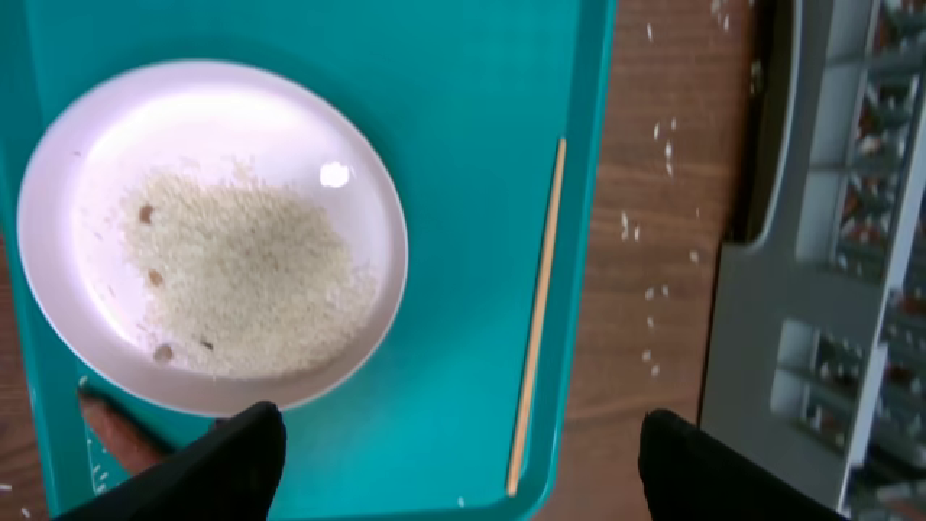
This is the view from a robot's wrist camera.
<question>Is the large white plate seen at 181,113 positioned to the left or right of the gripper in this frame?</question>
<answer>left</answer>
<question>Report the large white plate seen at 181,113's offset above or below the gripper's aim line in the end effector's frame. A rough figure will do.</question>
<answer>0.04 metres up</answer>
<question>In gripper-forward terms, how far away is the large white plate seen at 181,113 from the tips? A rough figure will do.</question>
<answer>about 0.17 metres</answer>
